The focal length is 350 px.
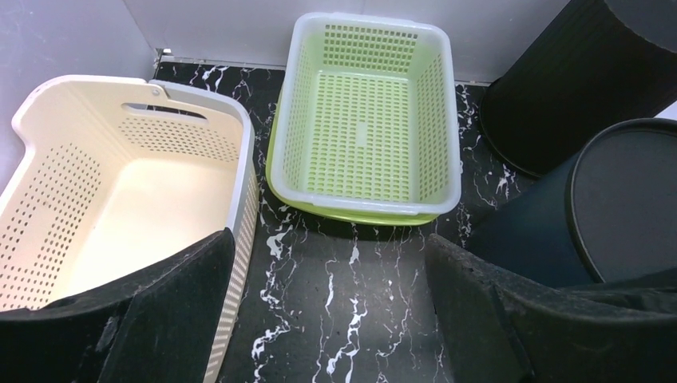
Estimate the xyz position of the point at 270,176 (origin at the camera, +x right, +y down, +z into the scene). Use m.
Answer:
(-0.087, -0.025, 0.488)

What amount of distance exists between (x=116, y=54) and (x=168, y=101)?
9.57 inches

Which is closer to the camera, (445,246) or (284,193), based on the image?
(445,246)

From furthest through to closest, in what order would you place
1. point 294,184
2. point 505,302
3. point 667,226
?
point 294,184, point 667,226, point 505,302

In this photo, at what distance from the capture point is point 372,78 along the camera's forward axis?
0.664 m

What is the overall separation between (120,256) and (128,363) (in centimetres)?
52.5

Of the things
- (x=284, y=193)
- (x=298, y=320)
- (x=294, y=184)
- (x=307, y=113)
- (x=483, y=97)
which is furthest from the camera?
(x=483, y=97)

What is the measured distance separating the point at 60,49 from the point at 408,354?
637 mm

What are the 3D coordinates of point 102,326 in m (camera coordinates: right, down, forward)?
(-0.044, 0.025, 0.065)

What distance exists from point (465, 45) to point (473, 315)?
65.3 cm

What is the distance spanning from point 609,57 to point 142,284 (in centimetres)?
53.8

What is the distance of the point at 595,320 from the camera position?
52mm

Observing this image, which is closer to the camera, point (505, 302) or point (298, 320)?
point (505, 302)

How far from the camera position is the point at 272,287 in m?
0.519

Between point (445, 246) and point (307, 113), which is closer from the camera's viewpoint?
point (445, 246)

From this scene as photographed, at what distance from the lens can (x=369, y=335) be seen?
0.501 metres

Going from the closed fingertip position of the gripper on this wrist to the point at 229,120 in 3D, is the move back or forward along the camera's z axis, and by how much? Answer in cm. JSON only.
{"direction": "forward", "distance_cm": 28.6}

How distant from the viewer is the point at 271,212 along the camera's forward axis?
56.2 centimetres

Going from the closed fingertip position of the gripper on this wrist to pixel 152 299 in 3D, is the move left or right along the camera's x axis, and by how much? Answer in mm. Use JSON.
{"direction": "left", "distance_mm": 41}

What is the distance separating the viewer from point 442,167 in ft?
1.689

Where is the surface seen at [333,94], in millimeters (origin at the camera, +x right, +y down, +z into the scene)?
(2, -187, 644)

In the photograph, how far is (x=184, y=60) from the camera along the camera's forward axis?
0.686 m

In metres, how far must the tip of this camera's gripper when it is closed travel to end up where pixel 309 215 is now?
0.417

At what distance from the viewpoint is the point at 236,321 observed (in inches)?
19.59

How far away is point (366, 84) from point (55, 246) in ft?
1.821

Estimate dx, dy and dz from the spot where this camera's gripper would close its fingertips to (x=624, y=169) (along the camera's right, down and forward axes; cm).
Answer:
(29.1, -4.4, 18.8)

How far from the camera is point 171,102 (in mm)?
431
